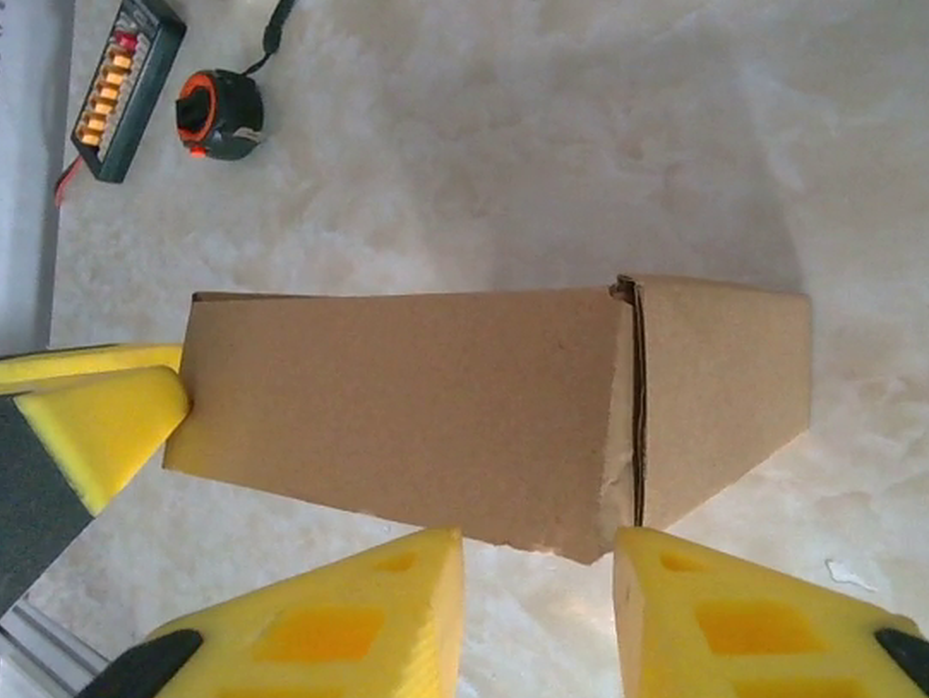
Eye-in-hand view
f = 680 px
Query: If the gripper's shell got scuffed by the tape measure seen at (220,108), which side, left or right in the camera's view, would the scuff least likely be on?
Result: right
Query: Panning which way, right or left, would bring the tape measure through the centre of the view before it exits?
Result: left
